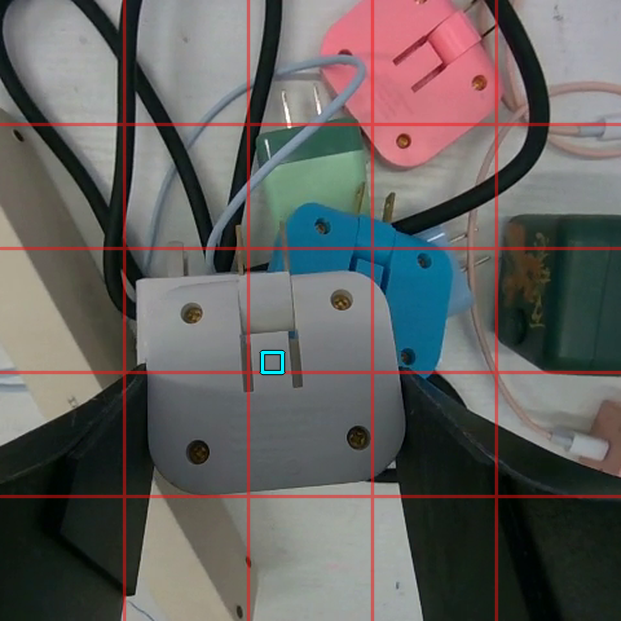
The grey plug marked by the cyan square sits 0.8 inches from the gripper's fingertips.
